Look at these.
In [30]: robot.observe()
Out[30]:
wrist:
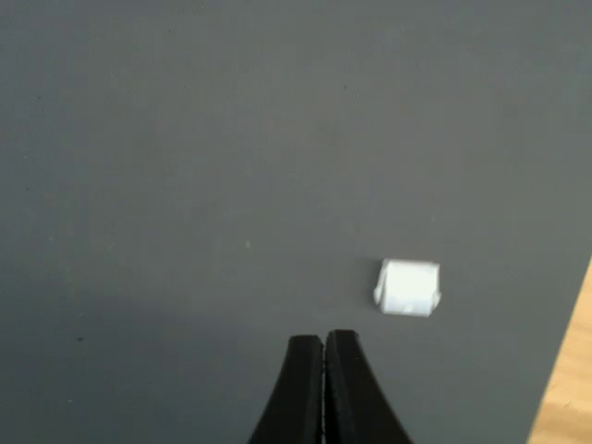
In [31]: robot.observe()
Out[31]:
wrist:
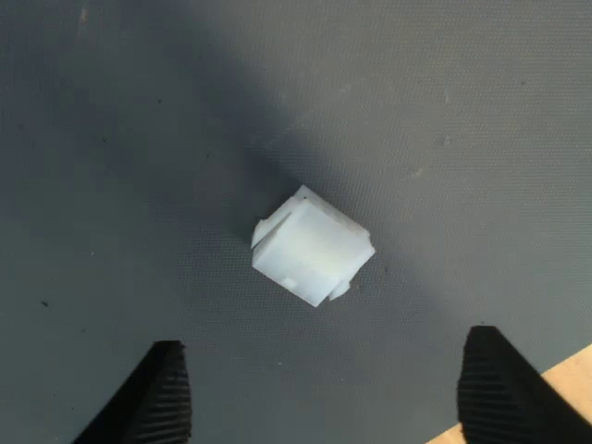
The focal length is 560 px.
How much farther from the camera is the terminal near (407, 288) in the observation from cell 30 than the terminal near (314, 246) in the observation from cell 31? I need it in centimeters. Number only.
11.9

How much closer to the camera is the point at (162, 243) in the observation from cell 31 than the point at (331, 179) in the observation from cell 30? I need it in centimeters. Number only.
11.9

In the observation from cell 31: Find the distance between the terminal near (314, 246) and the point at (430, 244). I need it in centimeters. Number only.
3.7

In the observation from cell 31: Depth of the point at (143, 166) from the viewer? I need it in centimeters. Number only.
14.4

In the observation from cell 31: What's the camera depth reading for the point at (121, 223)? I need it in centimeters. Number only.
14.9

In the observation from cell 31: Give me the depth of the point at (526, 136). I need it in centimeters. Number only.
15.0

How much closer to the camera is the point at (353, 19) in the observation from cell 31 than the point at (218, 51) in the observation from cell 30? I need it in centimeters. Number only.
12.9

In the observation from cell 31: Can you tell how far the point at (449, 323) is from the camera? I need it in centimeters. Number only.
17.2

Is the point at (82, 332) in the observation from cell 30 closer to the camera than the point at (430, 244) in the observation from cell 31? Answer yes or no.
No.

